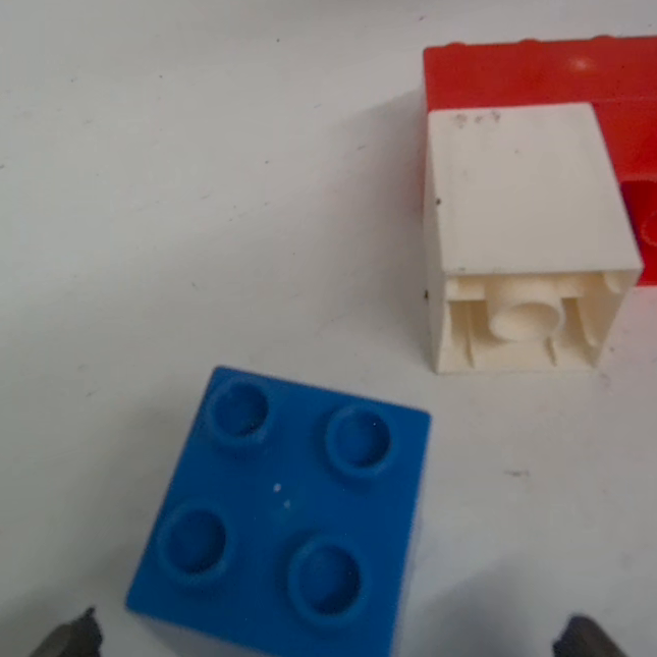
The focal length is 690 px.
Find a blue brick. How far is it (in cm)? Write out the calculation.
Location: (273, 560)
Edge pixels: (158, 514), (405, 568)
Size in pixels = √((405 − 158)² + (568 − 514)²) = 253 px
Actual size ≈ 3.3 cm
Distance = focal length × actual size ÷ size in pixels = 690 × 3.3 ÷ 253 = 9.0 cm
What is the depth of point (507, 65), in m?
0.145
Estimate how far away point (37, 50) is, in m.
0.215
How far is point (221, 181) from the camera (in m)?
0.175
